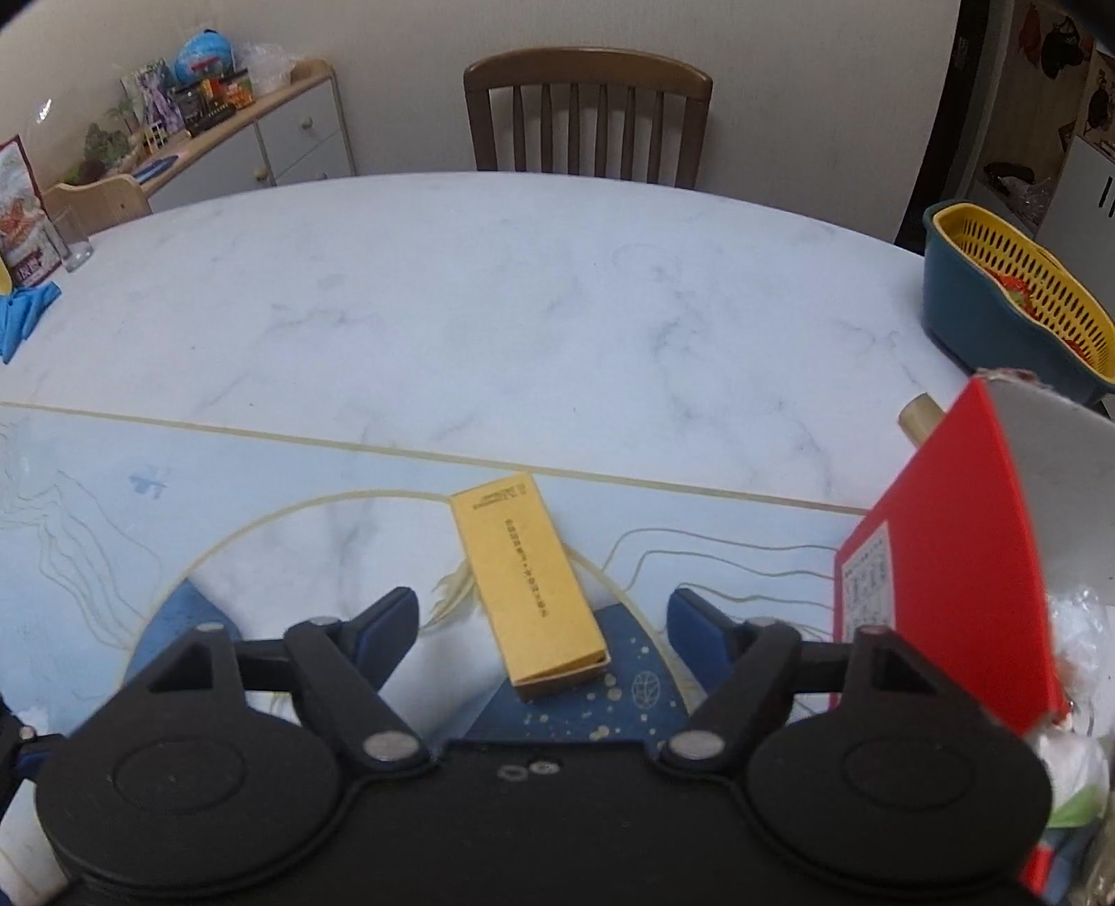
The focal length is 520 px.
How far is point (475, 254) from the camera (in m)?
0.320
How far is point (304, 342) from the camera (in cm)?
27.9
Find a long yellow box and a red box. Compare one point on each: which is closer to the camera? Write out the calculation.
Long yellow box: pixel (528, 584), depth ≈ 15.9 cm
Red box: pixel (955, 572), depth ≈ 10.3 cm
Compare the depths: 10.3 < 15.9
Closer to the camera: red box
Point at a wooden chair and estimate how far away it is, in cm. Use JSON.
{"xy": [589, 66], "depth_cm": 72.3}
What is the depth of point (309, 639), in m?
0.083
